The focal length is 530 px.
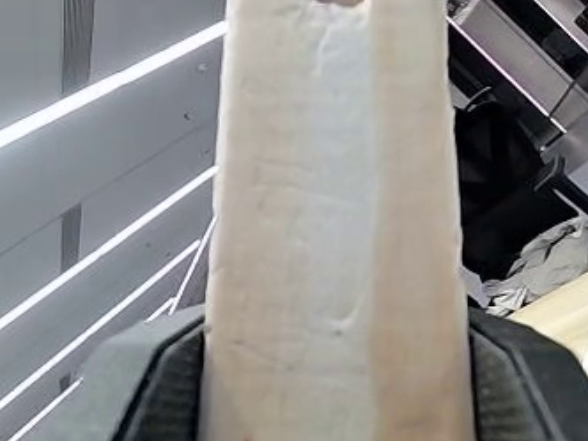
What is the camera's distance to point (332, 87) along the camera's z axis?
89 mm

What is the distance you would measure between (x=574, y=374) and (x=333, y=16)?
0.067 meters

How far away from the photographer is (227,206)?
0.083 meters

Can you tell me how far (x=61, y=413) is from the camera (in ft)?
0.199

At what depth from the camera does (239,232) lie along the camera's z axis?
8.1 centimetres

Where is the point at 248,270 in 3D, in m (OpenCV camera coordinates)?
(-0.007, 0.007, 0.079)

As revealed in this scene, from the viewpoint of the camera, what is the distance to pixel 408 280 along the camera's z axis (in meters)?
0.077

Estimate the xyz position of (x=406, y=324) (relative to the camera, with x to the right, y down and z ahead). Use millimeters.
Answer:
(16, 15, 74)

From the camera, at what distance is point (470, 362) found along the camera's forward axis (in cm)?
7.2

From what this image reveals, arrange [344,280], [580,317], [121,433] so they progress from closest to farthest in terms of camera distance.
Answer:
[121,433]
[344,280]
[580,317]

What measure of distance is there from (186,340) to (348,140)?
0.039m

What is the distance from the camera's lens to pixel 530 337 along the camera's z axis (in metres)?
0.069

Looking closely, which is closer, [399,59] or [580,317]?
[399,59]

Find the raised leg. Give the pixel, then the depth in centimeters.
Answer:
(342,151), 8.5 centimeters

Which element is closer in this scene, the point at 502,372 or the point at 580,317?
the point at 502,372

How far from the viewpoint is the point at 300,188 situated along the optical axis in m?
0.083
